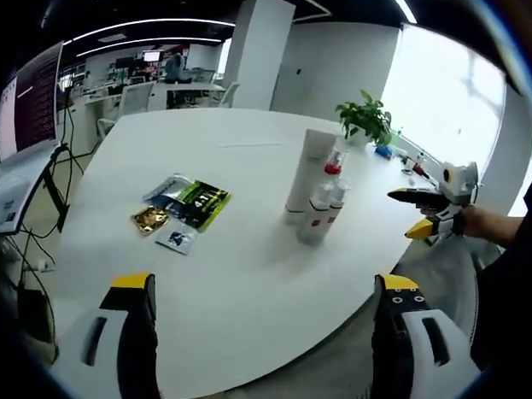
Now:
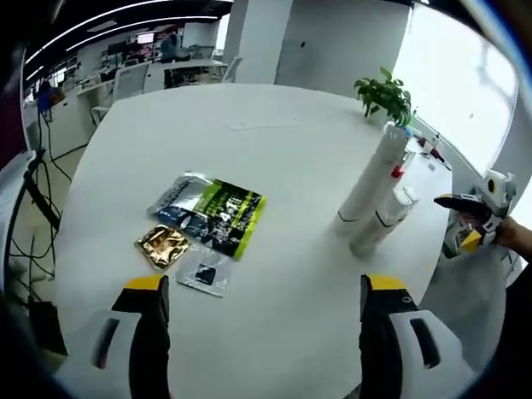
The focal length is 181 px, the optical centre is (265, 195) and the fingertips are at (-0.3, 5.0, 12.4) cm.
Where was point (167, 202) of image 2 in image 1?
[158, 192]
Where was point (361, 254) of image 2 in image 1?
[306, 238]
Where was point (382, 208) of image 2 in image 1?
[314, 196]
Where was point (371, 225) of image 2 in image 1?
[308, 212]
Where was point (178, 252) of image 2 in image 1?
[161, 223]
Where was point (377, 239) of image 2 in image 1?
[315, 224]
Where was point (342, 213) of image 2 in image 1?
[287, 205]
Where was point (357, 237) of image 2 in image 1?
[301, 225]
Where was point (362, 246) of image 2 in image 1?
[303, 230]
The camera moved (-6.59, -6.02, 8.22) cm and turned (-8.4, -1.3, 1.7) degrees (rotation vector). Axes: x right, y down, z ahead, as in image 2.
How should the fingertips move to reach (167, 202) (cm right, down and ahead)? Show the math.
Match in image 1: (158, 192)
Lens distortion: large, but it mostly cancels out here
Corrected for the turn = (158, 192) rotated by (8.4, 1.3, -1.7) degrees = (162, 169)
Disparity in y = 169 − 202 = -33 px
Pixels from centre = 169 − 195 = -26 px
Depth = (focal length × move down − pixels from centre × move ahead) / disparity = (181 × (-6.02) − (-26) × 8.22) / (-33) = (-1089.62 − (-213.72)) / (-33) = -875.9 / (-33) = 26.5 cm
Right of the camera ≈ -16.2 cm
Down from the camera ≈ 1.2 cm
Offset = (right, down, depth) − fingertips = (-16.2, 1.2, 26.5) − (-0.3, 5.0, 12.4) = (-15.9, -3.8, 14.1) cm
Between the fingers? no
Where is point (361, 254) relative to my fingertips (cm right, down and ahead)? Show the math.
Match in image 1: (306, 238)
Lens distortion: too large to triangulate
Estimated depth ≈ 24.4 cm
Right of the camera ≈ 15.1 cm
Down from the camera ≈ 9.3 cm
Offset = (right, down, depth) − fingertips = (15.1, 9.3, 24.4) − (-0.3, 5.0, 12.4) = (15.4, 4.3, 12.0) cm
Between the fingers? no
